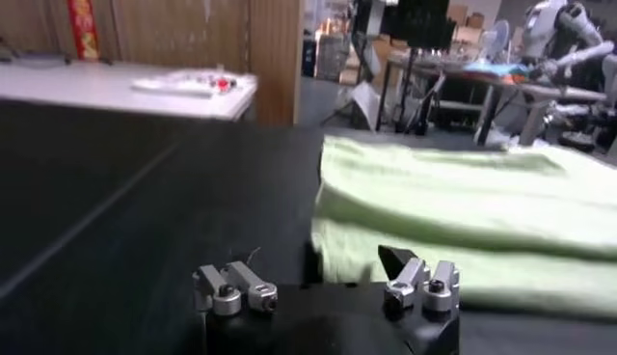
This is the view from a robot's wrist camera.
The z-distance from the camera to pixel (121, 341) is 7 inches.
The distance from the camera to pixel (72, 170) is 14 inches.
The distance from the camera to pixel (254, 58) comes out to 50 inches.
Pixel (350, 241) has a depth from the camera of 11 inches.
